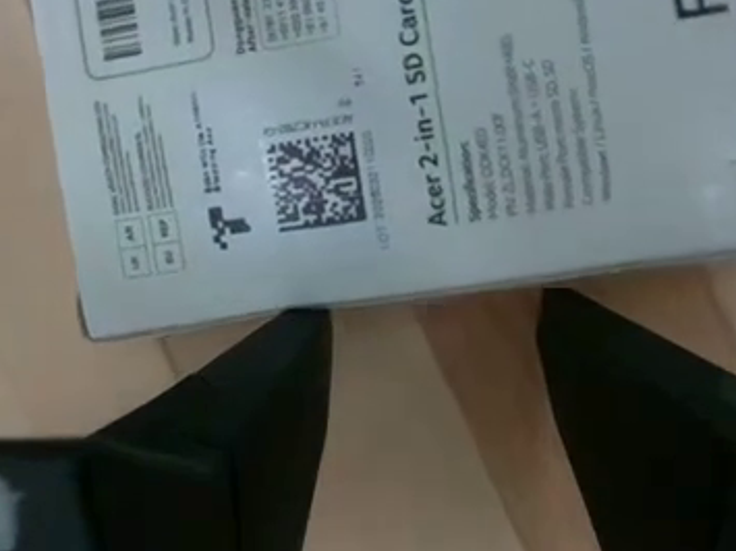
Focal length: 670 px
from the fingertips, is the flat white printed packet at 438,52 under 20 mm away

no

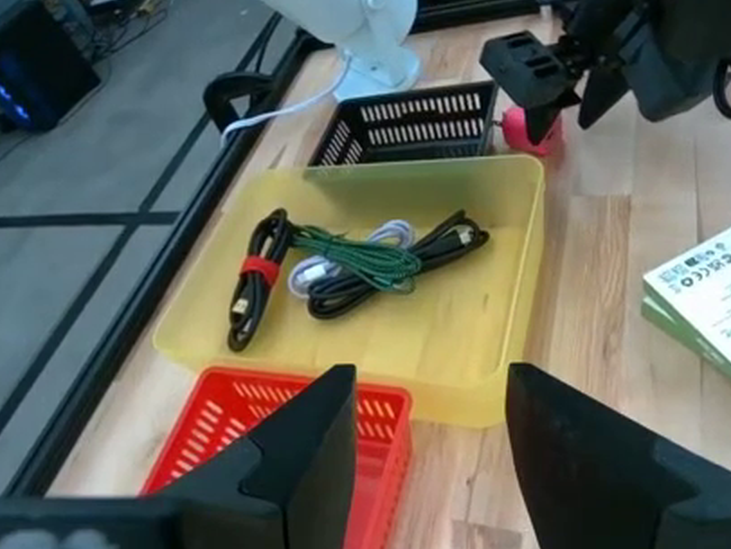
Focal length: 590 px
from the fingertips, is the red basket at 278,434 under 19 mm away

no

